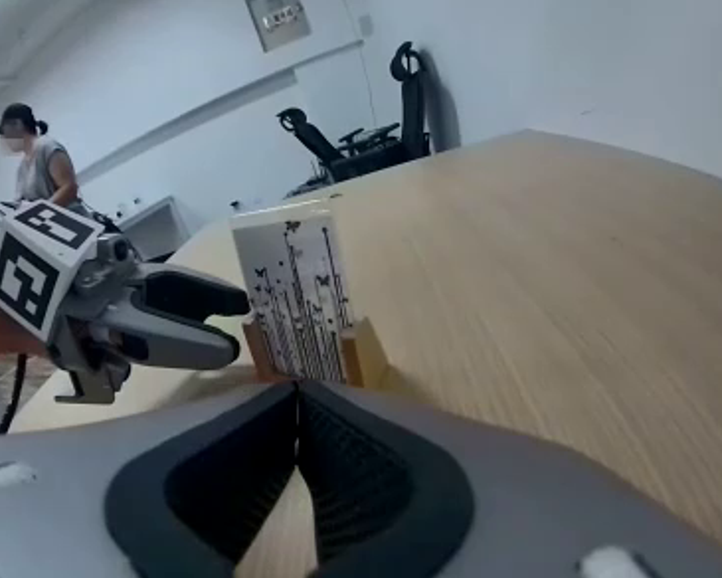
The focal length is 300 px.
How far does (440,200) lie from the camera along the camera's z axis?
478mm

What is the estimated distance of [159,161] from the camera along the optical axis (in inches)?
97.45

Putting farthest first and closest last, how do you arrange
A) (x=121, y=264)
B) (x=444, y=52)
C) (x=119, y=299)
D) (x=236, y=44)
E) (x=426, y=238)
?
1. (x=236, y=44)
2. (x=444, y=52)
3. (x=426, y=238)
4. (x=121, y=264)
5. (x=119, y=299)

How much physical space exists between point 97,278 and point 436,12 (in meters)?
1.35

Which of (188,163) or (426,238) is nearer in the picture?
(426,238)

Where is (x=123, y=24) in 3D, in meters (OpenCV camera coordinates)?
(-2.167, -2.472, 1.576)

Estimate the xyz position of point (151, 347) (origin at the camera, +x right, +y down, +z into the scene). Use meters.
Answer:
(-0.137, 0.044, 0.170)

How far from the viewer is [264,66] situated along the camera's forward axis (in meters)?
2.05

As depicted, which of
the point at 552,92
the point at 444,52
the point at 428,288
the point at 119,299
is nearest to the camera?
the point at 119,299

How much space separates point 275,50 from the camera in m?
1.98

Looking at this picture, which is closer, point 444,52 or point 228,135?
point 444,52

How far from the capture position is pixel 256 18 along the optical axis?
5.893ft

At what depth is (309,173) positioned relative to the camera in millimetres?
2692

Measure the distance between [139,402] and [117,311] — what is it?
152mm

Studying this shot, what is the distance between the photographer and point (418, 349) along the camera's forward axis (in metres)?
0.24

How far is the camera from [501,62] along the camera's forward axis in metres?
0.68

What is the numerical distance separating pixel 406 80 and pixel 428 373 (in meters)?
1.51

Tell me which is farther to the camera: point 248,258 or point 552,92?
point 552,92

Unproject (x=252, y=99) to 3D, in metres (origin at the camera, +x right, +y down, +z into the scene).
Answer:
(-0.948, -1.713, 2.245)

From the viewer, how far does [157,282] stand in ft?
0.76

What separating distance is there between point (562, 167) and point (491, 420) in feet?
1.51

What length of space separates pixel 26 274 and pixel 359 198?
1.883ft

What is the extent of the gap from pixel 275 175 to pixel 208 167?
718 mm
